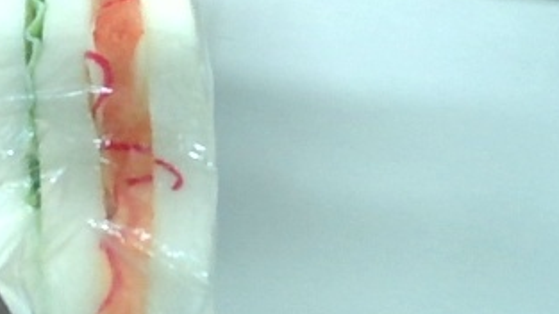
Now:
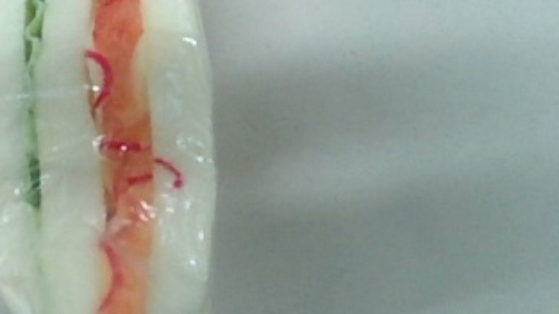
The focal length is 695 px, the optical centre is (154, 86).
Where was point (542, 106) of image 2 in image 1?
out of view
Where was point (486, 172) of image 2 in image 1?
out of view
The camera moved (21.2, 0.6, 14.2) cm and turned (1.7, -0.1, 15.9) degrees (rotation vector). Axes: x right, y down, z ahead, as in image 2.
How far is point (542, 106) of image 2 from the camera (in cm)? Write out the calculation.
Match in image 1: out of view, so can't triangulate
Depth ≈ 24.8 cm
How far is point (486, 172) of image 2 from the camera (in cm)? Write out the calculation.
Match in image 1: out of view, so can't triangulate
Depth ≈ 25.1 cm
